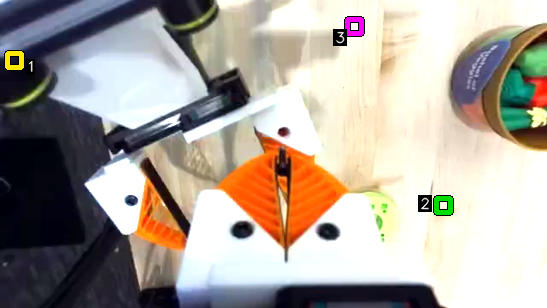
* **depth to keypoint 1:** 3 inches.
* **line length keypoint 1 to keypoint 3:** 14 inches.
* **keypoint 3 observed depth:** 15 inches.
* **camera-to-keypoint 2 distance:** 19 inches.
